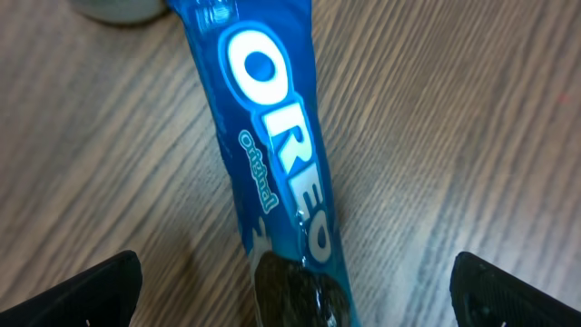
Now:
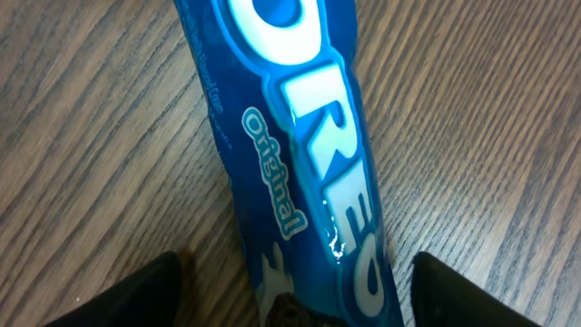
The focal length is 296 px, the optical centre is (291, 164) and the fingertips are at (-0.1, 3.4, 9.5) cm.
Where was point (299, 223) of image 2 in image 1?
[274, 202]
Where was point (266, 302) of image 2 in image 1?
[255, 259]
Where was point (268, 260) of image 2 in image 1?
[256, 231]
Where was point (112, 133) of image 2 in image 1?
[146, 148]
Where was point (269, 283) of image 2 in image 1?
[257, 246]
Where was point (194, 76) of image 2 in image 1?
[205, 107]
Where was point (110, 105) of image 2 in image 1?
[146, 128]
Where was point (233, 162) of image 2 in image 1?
[233, 165]
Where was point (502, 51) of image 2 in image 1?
[428, 86]
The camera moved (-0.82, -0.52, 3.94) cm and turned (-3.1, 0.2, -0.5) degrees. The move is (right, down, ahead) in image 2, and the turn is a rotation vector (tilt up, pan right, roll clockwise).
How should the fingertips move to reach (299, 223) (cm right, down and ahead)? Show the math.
In image 1: (274, 202)
Lens distortion: small
Corrected for the turn = (274, 202) rotated by (3.1, -0.2, 0.5) degrees = (273, 186)
Shift in y = 186 − 223 = -37 px
Pixels from centre = 186 − 164 = 22 px
Depth = (focal length × move down − pixels from centre × move ahead) ÷ shift = (296 × (-0.52) − 22 × 3.94) ÷ (-37) = (-153.92 − 86.68) ÷ (-37) = -240.6 ÷ (-37) = 6.5 cm
Right of the camera = (x − centre x) × depth ÷ focal length = (299 − 291) × 6.5 ÷ 296 = 0.2 cm
Down from the camera = (y − centre y) × depth ÷ focal length = (223 − 164) × 6.5 ÷ 296 = 1.3 cm
From the fingertips = (right, down, depth) − fingertips = (0.2, 1.3, 6.5) − (-0.1, 3.4, 9.5) = (0.3, -2.1, -3.0) cm
Between the fingers? no
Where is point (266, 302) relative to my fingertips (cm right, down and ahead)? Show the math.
In image 1: (255, 259)
Lens distortion: small
Corrected for the turn = (255, 259) rotated by (3.1, -0.2, 0.5) degrees = (254, 241)
Shift in y = 241 − 302 = -61 px
Pixels from centre = 241 − 164 = 77 px
Depth = (focal length × move down − pixels from centre × move ahead) ÷ shift = (296 × (-0.52) − 77 × 3.94) ÷ (-61) = (-153.92 − 303.38) ÷ (-61) = -457.3 ÷ (-61) = 7.5 cm
Right of the camera = (x − centre x) × depth ÷ focal length = (266 − 291) × 7.5 ÷ 296 = -0.6 cm
Down from the camera = (y − centre y) × depth ÷ focal length = (302 − 164) × 7.5 ÷ 296 = 3.5 cm
From the fingertips = (right, down, depth) − fingertips = (-0.6, 3.5, 7.5) − (-0.1, 3.4, 9.5) = (-0.5, 0.1, -2.0) cm
Between the fingers? yes
